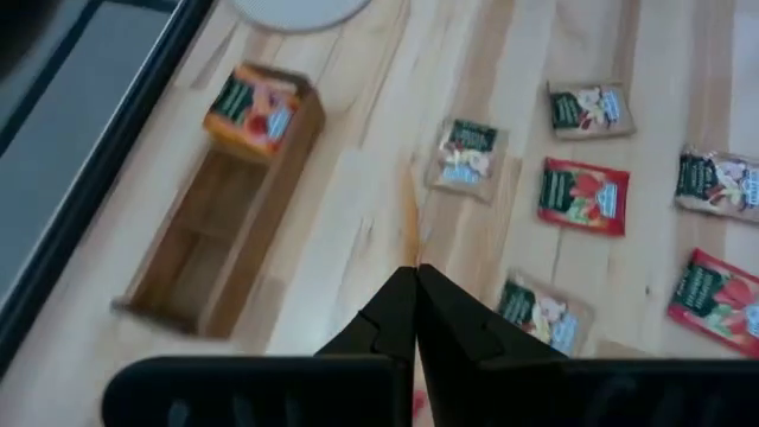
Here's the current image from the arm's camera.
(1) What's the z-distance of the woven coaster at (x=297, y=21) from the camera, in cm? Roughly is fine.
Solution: 45 centimeters.
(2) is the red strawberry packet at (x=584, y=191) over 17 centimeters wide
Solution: No.
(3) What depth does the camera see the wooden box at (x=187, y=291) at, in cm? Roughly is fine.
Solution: 35 centimeters.
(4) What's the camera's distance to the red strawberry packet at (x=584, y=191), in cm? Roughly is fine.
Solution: 35 centimeters.
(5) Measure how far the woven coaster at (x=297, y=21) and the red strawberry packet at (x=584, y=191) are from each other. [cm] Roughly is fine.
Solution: 36 centimeters.
